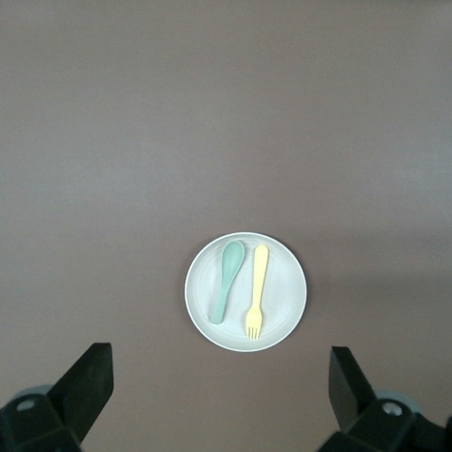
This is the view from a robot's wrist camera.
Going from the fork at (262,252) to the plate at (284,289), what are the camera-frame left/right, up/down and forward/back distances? Right by 3.9cm, down by 6.3cm and forward by 1.1cm.
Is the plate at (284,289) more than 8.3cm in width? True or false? True.
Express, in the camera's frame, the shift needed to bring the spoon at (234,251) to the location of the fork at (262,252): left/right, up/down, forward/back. Right by 4.5cm, down by 0.2cm and forward by 0.4cm.
